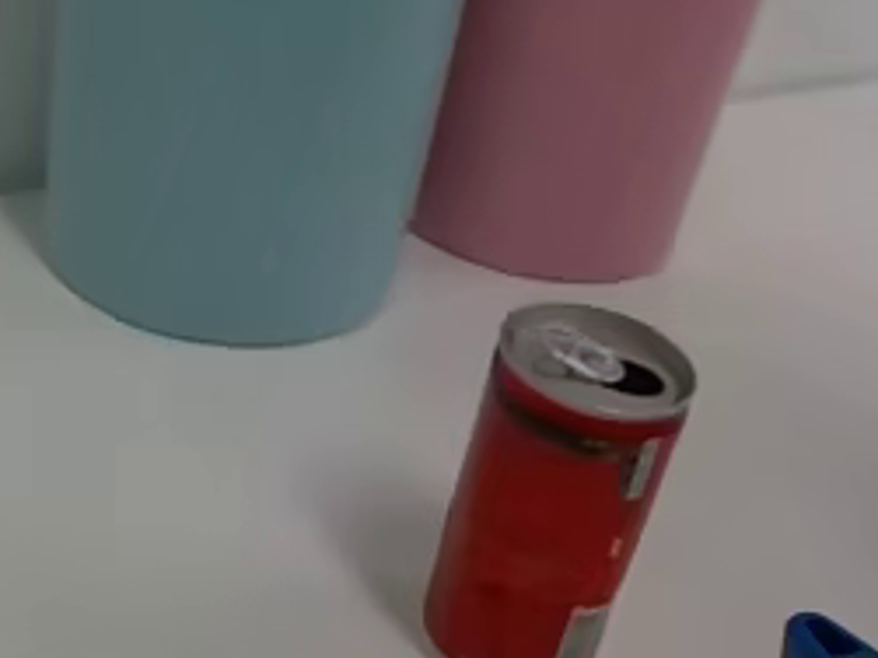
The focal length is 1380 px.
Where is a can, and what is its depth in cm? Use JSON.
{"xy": [550, 502], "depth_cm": 35.6}
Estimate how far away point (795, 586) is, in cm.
44.8
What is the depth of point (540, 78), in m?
0.569
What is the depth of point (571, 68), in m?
0.563
